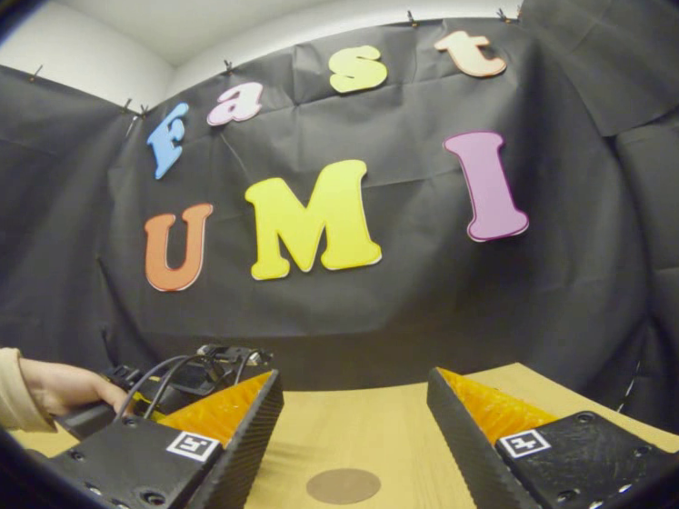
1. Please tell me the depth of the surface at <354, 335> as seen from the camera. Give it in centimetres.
67.0 cm
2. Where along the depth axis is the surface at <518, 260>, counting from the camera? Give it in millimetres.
590 mm
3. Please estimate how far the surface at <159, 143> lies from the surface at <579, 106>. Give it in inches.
65.8 in
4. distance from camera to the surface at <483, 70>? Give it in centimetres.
68.7 cm
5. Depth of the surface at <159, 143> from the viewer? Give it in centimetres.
108.2 cm
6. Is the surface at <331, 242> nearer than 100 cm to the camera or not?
Yes
